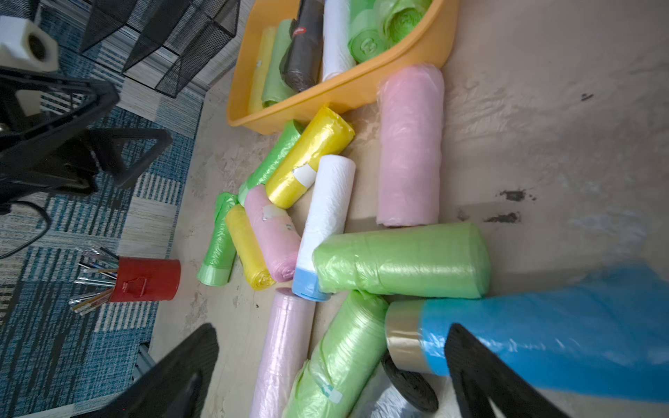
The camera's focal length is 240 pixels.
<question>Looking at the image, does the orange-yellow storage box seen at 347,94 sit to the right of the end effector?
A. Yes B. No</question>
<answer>A.</answer>
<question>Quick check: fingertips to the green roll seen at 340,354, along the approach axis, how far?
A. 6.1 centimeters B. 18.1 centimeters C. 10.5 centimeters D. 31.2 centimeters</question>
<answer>A.</answer>
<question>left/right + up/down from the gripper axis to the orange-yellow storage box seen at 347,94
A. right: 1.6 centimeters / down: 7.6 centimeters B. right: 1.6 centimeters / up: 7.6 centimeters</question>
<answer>B.</answer>
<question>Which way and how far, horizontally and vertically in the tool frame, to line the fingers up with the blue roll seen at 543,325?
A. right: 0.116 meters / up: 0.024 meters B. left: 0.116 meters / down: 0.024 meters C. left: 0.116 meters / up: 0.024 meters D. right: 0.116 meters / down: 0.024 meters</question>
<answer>D.</answer>
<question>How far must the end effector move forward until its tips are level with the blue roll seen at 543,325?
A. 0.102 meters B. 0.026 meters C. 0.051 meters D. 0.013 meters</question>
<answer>B.</answer>
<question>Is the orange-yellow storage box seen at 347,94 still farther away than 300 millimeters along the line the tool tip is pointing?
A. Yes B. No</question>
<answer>B.</answer>
